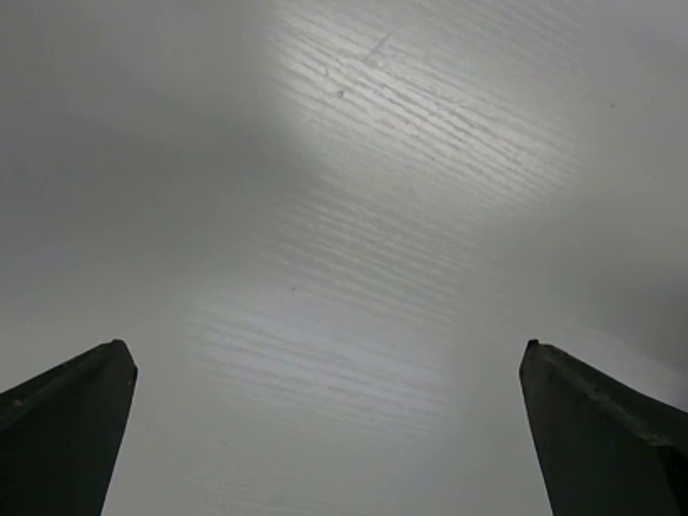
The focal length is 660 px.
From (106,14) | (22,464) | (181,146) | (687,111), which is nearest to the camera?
(22,464)

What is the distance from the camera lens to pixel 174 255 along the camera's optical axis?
0.228 meters

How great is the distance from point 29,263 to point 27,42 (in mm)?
70

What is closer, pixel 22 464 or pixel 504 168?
pixel 22 464

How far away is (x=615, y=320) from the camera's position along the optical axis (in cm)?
29.2

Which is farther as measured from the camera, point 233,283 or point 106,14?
point 233,283

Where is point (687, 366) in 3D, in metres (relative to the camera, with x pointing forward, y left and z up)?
(0.316, -0.168, -0.053)

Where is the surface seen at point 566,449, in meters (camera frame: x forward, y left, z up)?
(0.117, -0.040, -0.035)

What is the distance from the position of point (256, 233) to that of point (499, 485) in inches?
7.05

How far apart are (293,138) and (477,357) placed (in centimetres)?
12.5

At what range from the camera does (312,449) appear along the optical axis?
276mm

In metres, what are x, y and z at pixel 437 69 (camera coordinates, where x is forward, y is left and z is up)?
(0.226, -0.032, 0.064)

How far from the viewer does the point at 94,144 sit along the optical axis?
0.680ft

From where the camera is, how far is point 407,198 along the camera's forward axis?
0.242 m

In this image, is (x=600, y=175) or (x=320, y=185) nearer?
(x=320, y=185)

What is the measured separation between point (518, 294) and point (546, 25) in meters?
0.105

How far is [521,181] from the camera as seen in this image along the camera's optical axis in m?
0.251

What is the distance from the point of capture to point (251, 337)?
0.248 metres

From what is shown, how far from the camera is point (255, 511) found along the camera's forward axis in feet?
0.924

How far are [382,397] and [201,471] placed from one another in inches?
3.15

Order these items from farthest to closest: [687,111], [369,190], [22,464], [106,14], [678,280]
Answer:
[678,280]
[687,111]
[369,190]
[106,14]
[22,464]

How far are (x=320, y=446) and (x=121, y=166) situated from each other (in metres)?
0.141

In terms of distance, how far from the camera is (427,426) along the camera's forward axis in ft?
0.944
